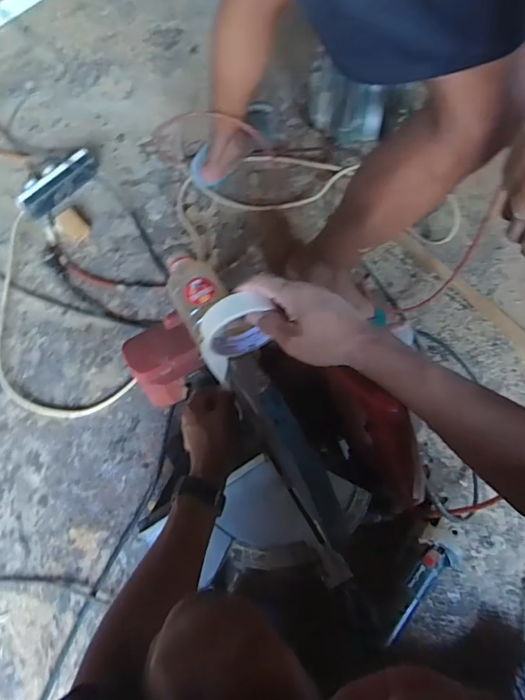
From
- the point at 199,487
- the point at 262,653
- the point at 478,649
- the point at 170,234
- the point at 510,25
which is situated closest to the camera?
the point at 262,653

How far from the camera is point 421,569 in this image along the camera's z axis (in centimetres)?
70.1

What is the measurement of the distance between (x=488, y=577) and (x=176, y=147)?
1052 mm

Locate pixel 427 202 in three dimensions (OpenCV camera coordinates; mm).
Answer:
(201, -180, 592)

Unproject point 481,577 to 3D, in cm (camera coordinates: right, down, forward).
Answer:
(33.5, 34.8, 74.3)

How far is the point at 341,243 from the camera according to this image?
73.0cm

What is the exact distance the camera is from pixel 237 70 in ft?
2.526

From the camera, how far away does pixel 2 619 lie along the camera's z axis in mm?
751

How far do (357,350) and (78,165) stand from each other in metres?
0.878

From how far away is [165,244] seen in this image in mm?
1033

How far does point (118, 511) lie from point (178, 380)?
313 mm

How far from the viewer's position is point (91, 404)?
899mm

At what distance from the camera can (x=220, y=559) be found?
2.271 feet

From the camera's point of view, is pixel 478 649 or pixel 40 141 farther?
pixel 40 141

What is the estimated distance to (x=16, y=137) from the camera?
113.6cm

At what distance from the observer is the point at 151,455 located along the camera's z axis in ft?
2.801

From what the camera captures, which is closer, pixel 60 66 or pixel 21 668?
pixel 21 668

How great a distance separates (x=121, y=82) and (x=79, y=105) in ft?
0.399

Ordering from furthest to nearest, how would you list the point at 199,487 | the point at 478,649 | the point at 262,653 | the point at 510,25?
the point at 478,649
the point at 199,487
the point at 510,25
the point at 262,653

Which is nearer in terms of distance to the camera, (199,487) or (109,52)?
(199,487)

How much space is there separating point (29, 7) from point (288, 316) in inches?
53.01

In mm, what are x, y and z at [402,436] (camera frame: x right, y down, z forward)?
(133, 83, 465)

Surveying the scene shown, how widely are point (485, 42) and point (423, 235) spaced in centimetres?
61.6
